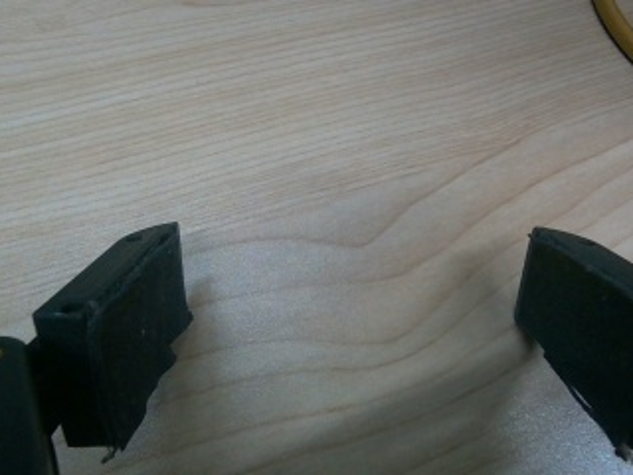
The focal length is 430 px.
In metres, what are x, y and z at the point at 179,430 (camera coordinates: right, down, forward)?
(-0.037, 0.053, 0.116)

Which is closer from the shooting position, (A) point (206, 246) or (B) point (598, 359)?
(B) point (598, 359)

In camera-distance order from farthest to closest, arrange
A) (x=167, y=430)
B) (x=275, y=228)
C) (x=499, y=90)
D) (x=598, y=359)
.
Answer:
(x=499, y=90) → (x=275, y=228) → (x=167, y=430) → (x=598, y=359)

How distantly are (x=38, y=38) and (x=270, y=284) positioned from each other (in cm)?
14.3

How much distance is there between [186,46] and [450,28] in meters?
0.113

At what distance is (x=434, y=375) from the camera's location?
0.410ft

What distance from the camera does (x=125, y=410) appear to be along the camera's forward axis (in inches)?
2.86

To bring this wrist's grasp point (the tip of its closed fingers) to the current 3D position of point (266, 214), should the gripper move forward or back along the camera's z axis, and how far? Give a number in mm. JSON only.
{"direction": "forward", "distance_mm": 31}

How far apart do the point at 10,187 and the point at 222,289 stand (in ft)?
0.269

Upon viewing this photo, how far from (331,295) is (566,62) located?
148mm

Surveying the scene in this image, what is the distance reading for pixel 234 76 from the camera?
17.0 centimetres

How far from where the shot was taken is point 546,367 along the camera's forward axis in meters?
0.127

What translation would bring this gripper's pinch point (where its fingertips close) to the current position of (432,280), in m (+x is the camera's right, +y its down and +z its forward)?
(0.028, 0.006, 0.024)

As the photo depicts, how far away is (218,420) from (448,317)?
74mm

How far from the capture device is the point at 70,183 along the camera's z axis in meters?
0.145

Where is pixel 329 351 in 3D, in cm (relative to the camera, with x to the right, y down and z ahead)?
(0.4, 3.4, 12.7)

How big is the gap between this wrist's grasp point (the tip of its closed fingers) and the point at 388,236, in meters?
0.034

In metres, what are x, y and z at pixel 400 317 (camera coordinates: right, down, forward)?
(0.026, 0.025, 0.132)

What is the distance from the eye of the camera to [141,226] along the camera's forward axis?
13.9 centimetres

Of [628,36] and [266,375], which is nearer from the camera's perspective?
[266,375]

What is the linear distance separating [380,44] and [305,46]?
0.032 m

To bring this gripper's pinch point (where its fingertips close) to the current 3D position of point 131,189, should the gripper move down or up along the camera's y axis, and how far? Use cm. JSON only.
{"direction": "up", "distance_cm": 2.4}

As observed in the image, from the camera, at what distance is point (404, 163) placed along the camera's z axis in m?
0.156

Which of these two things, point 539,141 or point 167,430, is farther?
point 539,141

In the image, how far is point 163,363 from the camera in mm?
87

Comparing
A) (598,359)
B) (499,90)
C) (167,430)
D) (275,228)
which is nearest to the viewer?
(598,359)

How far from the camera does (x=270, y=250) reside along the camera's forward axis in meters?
0.139
